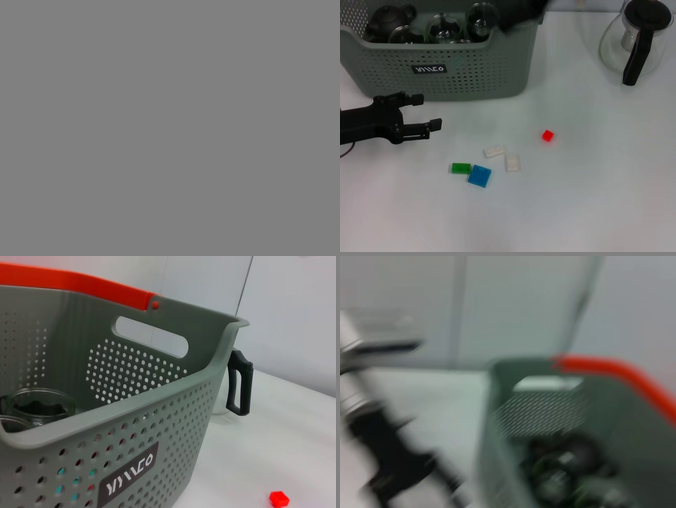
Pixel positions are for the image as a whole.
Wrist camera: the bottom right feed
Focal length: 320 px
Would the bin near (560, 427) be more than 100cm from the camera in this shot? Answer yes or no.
No
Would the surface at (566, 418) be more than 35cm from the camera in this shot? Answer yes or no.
Yes
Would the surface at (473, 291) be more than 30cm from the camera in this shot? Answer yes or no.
Yes
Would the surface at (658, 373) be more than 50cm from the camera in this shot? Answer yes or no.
Yes
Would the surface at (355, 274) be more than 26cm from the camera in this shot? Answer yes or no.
Yes
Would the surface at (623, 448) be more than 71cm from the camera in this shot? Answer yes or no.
No
